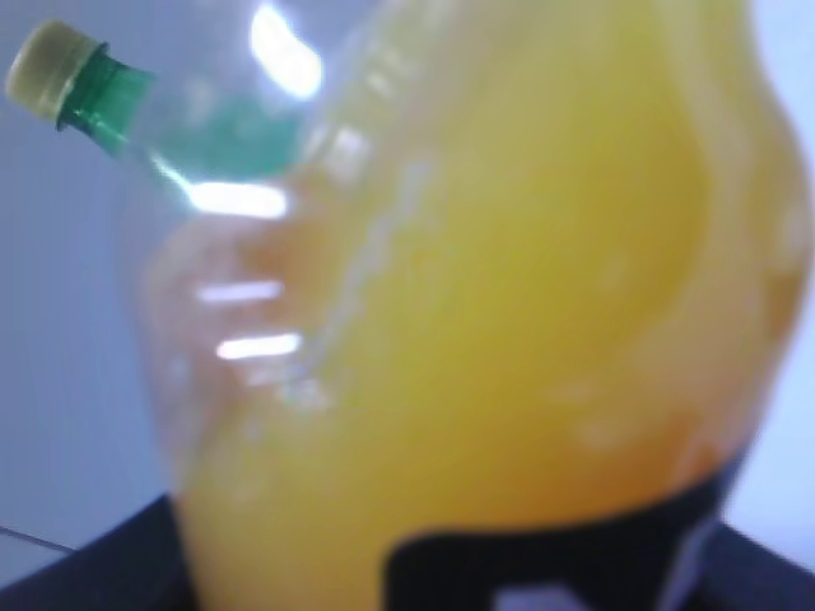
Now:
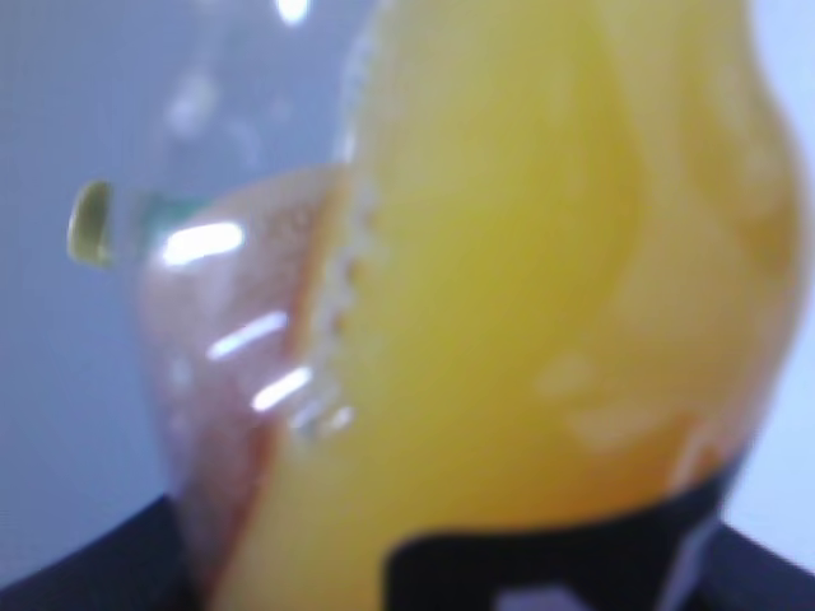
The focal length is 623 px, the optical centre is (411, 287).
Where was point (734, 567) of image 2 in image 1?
on the gripper
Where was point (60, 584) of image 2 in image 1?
on the gripper
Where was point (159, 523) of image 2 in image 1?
on the gripper
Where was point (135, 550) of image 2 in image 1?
on the gripper
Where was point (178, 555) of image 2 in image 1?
on the gripper
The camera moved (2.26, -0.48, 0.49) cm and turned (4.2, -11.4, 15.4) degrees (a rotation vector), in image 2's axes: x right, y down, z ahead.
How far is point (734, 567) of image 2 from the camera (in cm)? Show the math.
Same point in image 1: it moves with the camera, so can't triangulate
Estimated depth ≈ 6.9 cm
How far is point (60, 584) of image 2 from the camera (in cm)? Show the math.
Same point in image 1: it moves with the camera, so can't triangulate
Estimated depth ≈ 6.4 cm
